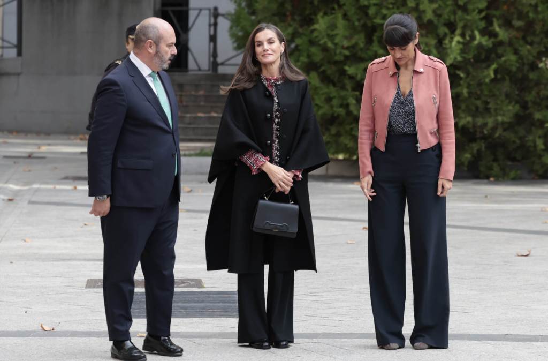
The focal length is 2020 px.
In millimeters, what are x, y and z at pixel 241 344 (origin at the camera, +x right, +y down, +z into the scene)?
(-180, 895, 11062)

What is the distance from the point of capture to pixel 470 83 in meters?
29.8

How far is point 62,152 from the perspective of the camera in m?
39.1

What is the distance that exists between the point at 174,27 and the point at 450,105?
41.5 metres

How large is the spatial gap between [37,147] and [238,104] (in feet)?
101

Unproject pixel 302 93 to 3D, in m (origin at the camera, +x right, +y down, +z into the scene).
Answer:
(0.15, -0.48, 11.13)

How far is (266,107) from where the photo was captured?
36.1ft

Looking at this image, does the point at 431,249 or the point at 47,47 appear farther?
the point at 47,47

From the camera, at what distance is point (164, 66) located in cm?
1042

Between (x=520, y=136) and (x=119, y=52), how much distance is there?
2181cm

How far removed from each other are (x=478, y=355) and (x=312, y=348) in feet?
3.03

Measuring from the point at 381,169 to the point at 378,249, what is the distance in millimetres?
439

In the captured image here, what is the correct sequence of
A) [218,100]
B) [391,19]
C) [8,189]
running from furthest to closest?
[218,100], [8,189], [391,19]

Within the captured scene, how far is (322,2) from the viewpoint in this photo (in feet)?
101

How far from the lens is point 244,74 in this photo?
435 inches

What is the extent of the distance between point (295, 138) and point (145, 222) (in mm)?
1153

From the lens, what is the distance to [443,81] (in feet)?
35.9

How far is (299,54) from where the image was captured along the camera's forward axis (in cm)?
3083

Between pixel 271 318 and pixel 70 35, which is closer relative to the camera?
pixel 271 318

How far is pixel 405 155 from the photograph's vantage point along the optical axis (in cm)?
1091

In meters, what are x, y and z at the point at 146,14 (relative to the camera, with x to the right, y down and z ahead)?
(-3.19, -4.15, 50.50)

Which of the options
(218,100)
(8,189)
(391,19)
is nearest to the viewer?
(391,19)

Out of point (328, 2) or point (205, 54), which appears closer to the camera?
point (328, 2)
